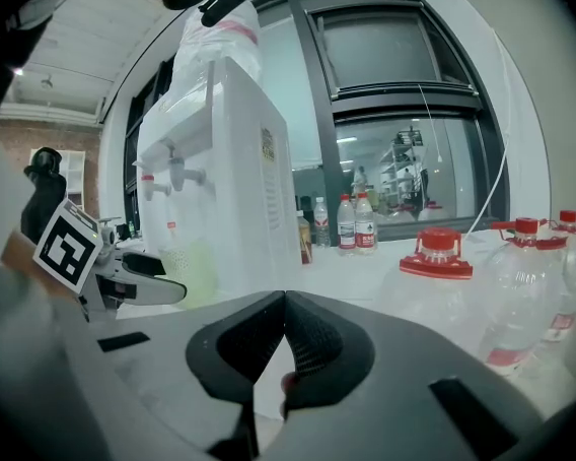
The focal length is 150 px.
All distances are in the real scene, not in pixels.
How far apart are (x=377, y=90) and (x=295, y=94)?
43.4 centimetres

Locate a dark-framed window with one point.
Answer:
(416, 155)

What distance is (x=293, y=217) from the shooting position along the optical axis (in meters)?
0.42

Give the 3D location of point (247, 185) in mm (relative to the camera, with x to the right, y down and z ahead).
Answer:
(-59, -66, 213)

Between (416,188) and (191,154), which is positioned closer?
(191,154)

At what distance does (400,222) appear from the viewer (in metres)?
0.73

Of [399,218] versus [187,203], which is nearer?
[187,203]

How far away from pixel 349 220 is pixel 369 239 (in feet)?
0.32

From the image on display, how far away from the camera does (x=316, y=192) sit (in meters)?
0.86

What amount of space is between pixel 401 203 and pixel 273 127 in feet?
2.56

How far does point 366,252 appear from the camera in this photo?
20.36 inches

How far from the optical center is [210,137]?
0.20 meters

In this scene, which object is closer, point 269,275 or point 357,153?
point 269,275

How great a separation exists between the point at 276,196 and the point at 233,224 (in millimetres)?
148

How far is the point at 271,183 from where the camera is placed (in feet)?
0.95

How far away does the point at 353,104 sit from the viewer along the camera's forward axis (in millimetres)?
552

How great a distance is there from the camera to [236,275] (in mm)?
200

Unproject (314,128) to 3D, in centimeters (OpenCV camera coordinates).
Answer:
(14.1, -52.1, 68.1)
